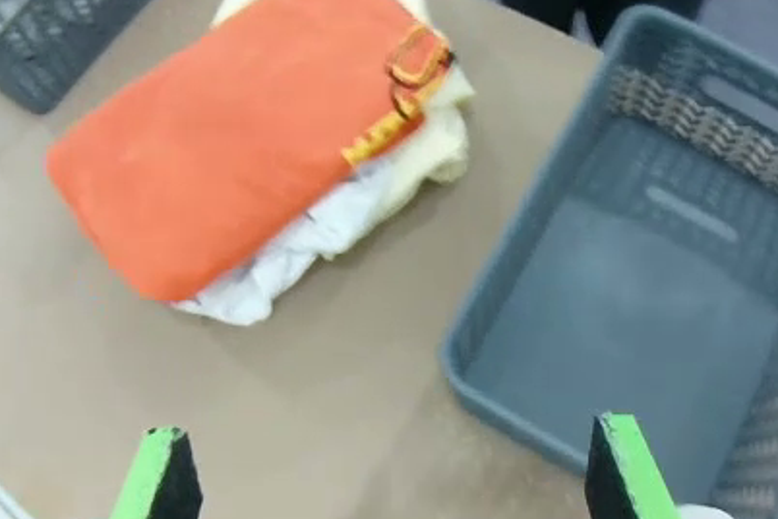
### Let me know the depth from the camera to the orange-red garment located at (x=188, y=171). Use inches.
18.2in

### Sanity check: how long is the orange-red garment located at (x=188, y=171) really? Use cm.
27.3cm

